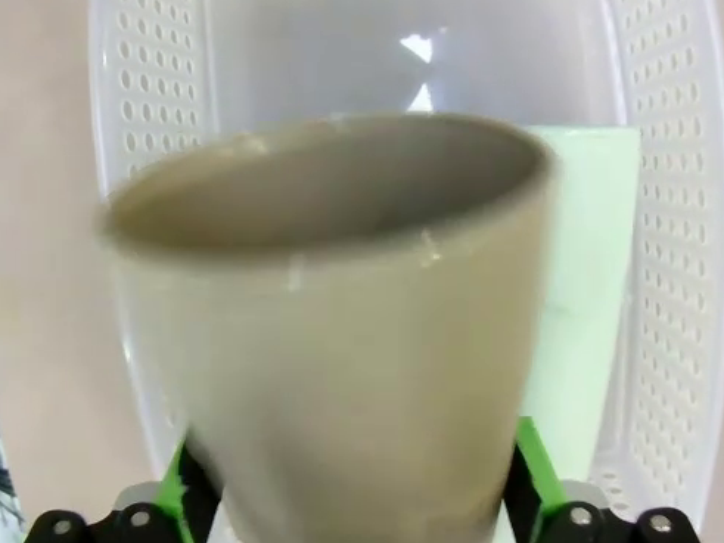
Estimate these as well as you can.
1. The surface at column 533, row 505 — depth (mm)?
102 millimetres
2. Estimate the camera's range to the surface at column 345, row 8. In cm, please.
23.6 centimetres
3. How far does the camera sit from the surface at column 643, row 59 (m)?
0.189 metres
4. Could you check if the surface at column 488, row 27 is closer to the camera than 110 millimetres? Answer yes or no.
no
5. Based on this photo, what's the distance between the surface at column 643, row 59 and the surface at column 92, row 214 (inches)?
11.1 inches
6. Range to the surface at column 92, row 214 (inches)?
10.5 inches
